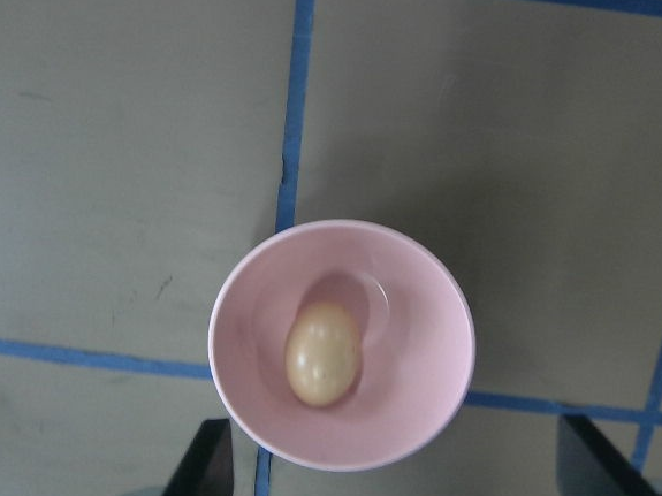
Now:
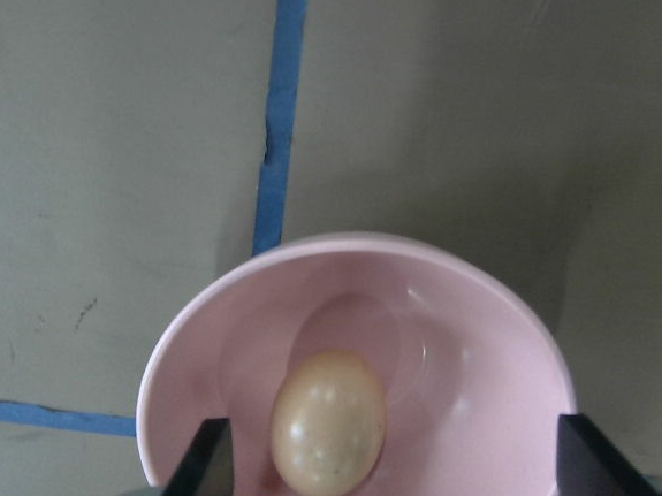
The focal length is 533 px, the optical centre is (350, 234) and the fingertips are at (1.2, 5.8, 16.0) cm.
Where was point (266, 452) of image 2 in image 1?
[282, 380]
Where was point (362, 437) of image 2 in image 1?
[343, 362]
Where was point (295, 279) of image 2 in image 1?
[301, 254]
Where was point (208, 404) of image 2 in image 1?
[246, 343]
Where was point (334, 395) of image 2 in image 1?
[325, 332]
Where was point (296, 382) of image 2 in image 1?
[301, 326]
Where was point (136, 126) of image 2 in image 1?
[201, 162]
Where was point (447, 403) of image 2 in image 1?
[403, 343]
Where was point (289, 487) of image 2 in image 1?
[298, 398]
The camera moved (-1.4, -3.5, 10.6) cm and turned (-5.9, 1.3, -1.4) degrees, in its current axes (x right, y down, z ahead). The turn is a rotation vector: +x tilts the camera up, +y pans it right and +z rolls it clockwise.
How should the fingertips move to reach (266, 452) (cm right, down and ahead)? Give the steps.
Match in image 1: (282, 380)
Lens distortion: small
Without the rotation = (282, 380) rotated by (5.9, -1.3, 1.4) degrees = (268, 321)
Disparity in y = 321 - 452 = -131 px
Pixels from centre = 321 - 234 = 87 px
Depth = (focal length · move down - pixels from centre · move ahead) / disparity = (533 · (-3.5) - 87 · 10.6) / (-131) = (-1865.5 - 922.2) / (-131) = -2787.7 / (-131) = 21.3 cm
Right of the camera = (x - centre x) · depth / focal length = (266 - 350) · 21.3 / 533 = -3.4 cm
Down from the camera = (y - centre y) · depth / focal length = (452 - 234) · 21.3 / 533 = 8.7 cm
From the fingertips = (right, down, depth) - fingertips = (-3.4, 8.7, 21.3) - (1.2, 5.8, 16.0) = (-4.6, 2.9, 5.3) cm
Would the fingertips close on that exact spot? no
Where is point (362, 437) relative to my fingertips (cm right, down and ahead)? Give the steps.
Match in image 1: (343, 362)
Lens distortion: small
Without the rotation = (343, 362) rotated by (5.9, -1.3, 1.4) degrees = (329, 305)
Disparity in y = 305 - 437 = -132 px
Pixels from centre = 305 - 234 = 71 px
Depth = (focal length · move down - pixels from centre · move ahead) / disparity = (533 · (-3.5) - 71 · 10.6) / (-132) = (-1865.5 - 752.6) / (-132) = -2618.1 / (-132) = 19.8 cm
Right of the camera = (x - centre x) · depth / focal length = (362 - 350) · 19.8 / 533 = 0.4 cm
Down from the camera = (y - centre y) · depth / focal length = (437 - 234) · 19.8 / 533 = 7.5 cm
From the fingertips = (right, down, depth) - fingertips = (0.4, 7.5, 19.8) - (1.2, 5.8, 16.0) = (-0.8, 1.7, 3.8) cm
Would the fingertips close on that exact spot? no
